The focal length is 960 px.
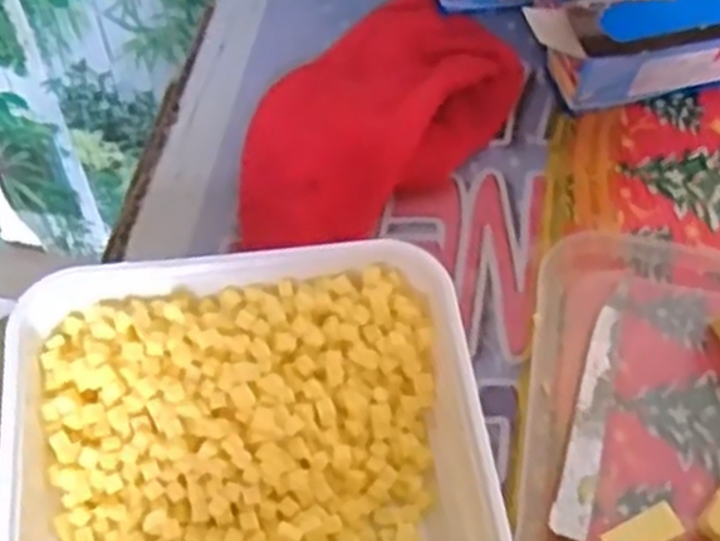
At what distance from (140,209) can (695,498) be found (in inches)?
14.50

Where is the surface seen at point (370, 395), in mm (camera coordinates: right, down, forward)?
(5, 66, 513)

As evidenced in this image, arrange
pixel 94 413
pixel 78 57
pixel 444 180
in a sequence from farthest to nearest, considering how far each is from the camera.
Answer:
pixel 78 57
pixel 444 180
pixel 94 413

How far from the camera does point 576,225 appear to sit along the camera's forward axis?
612mm

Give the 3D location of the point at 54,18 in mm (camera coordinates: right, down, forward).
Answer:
(-324, -268, 1009)

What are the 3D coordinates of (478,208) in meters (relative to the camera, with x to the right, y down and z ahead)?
(0.077, -0.040, 0.619)

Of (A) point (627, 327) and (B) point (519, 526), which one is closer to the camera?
(B) point (519, 526)

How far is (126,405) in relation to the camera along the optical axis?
0.495 m

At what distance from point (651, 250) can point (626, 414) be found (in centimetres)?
11.2

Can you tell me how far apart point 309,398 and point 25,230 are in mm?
997

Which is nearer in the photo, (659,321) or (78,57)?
(659,321)

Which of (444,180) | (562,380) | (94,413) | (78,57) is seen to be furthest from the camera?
(78,57)

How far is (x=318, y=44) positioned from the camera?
691 millimetres

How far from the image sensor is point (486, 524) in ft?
1.500

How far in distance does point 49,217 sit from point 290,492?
0.945 metres

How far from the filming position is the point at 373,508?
19.71 inches

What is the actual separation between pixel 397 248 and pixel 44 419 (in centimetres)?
20.3

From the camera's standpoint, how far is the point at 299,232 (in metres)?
0.572

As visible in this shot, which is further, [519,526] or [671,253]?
[671,253]

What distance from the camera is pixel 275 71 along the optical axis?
672 millimetres

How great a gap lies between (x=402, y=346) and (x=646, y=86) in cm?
27.7

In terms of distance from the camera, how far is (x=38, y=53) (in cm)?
106.0

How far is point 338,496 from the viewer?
501mm
